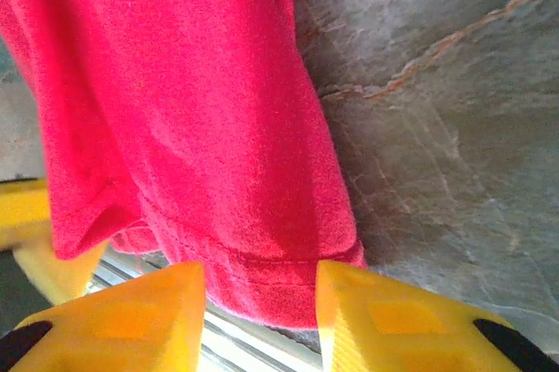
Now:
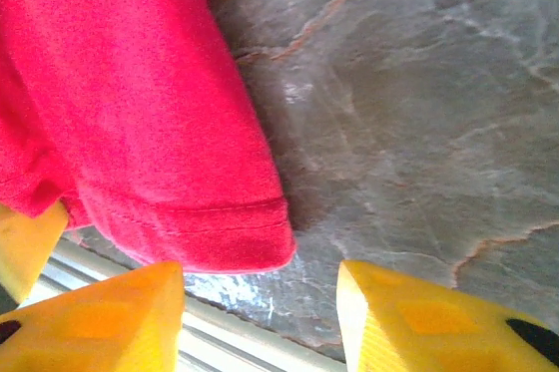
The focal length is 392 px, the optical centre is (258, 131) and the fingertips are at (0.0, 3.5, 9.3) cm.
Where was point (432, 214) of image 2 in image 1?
[550, 271]
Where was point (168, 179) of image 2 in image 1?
[244, 224]
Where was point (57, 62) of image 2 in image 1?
[137, 94]
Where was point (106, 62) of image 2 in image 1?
[188, 97]
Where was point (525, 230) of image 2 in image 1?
out of view
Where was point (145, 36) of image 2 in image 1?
[227, 70]
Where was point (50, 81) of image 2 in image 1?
[129, 113]
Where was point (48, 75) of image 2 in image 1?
[127, 105]
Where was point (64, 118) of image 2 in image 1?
[141, 148]
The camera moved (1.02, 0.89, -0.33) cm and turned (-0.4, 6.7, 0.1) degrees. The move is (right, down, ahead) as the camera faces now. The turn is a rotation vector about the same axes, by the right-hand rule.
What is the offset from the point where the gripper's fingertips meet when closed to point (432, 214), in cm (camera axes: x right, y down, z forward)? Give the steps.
Match in image 1: (550, 271)
Lens distortion: small
With the camera's turn undone = (550, 271) rotated by (0.4, -6.7, -0.1) degrees = (484, 257)
Disparity in x = 484 − 432 = 52 px
Pixels from centre = 484 − 258 = 226 px
Depth = (focal length × move right − pixels from centre × move ahead) ÷ disparity = (392 × 1.02 − 226 × (-0.33)) ÷ 52 = (399.84 − (-74.58)) ÷ 52 = 474.42 ÷ 52 = 9.1 cm
Right of the camera = (x − centre x) × depth ÷ focal length = (432 − 258) × 9.1 ÷ 392 = 4.0 cm
Down from the camera = (y − centre y) × depth ÷ focal length = (214 − 131) × 9.1 ÷ 392 = 1.9 cm
From the fingertips = (right, down, depth) − fingertips = (4.0, 1.9, 9.1) − (0.0, 3.5, 9.3) = (4.0, -1.6, -0.2) cm
Would the fingertips close on that exact spot? maybe
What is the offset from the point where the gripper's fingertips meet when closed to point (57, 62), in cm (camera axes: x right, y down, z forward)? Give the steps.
Match in image 1: (137, 94)
Lens distortion: small
With the camera's turn undone = (137, 94) rotated by (0.4, -6.7, -0.1) degrees = (84, 90)
Disparity in y = 90 − 62 = 28 px
Pixels from centre = 90 − 131 = -41 px
Depth = (focal length × move down − pixels from centre × move ahead) ÷ disparity = (392 × 0.89 − (-41) × (-0.33)) ÷ 28 = (348.88 − 13.53) ÷ 28 = 335.35 ÷ 28 = 12.0 cm
Right of the camera = (x − centre x) × depth ÷ focal length = (57 − 258) × 12.0 ÷ 392 = -6.2 cm
Down from the camera = (y − centre y) × depth ÷ focal length = (62 − 131) × 12.0 ÷ 392 = -2.1 cm
From the fingertips = (right, down, depth) − fingertips = (-6.2, -2.1, 12.0) − (0.0, 3.5, 9.3) = (-6.2, -5.6, 2.7) cm
Would the fingertips close on that exact spot? no
